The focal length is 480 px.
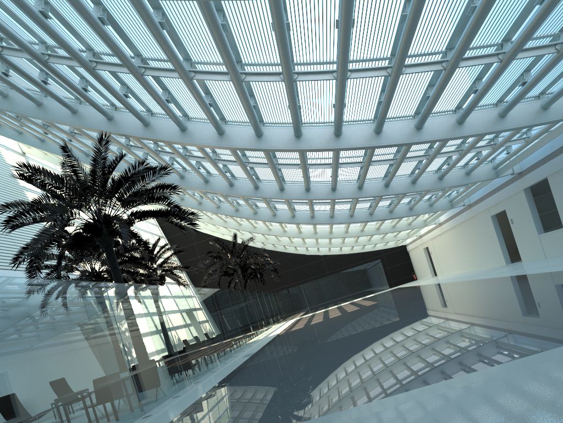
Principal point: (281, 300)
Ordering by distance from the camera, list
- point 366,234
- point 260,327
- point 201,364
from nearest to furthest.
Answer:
point 201,364, point 260,327, point 366,234

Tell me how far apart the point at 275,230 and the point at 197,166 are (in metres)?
13.7

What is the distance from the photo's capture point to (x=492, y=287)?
13.3m

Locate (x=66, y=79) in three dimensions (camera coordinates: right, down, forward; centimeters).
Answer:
(-444, -457, 988)

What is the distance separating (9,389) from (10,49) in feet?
23.2

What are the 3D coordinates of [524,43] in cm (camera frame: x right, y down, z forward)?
(388, -411, 767)

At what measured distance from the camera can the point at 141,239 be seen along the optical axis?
14.5 meters

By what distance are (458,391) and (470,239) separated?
2260cm

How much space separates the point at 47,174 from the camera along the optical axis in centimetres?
1152

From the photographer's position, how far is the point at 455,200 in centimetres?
2308

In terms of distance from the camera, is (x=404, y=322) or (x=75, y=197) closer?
(x=404, y=322)

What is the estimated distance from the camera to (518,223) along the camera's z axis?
18.6 metres

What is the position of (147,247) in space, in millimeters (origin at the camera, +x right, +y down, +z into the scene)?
(-4107, -1625, 14645)

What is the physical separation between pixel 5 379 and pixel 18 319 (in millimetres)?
941

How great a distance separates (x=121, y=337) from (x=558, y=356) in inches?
291

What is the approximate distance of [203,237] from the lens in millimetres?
43367

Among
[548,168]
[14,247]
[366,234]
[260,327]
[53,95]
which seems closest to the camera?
[53,95]

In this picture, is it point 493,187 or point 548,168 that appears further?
point 493,187

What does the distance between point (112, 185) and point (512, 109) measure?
917 centimetres

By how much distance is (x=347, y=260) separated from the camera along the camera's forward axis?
4220 cm

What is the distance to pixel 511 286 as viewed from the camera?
11834 millimetres

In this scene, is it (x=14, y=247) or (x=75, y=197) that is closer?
(x=75, y=197)

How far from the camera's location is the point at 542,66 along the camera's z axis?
891cm
